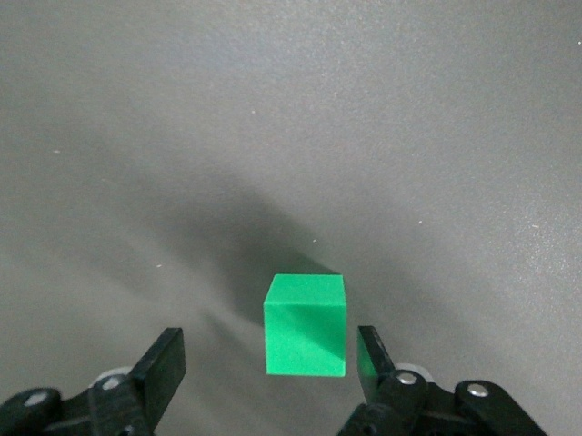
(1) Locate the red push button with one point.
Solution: No red push button in this image.
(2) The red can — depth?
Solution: Can't see any red can.
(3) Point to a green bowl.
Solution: No green bowl visible.
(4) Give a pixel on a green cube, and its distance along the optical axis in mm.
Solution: (305, 325), 148 millimeters
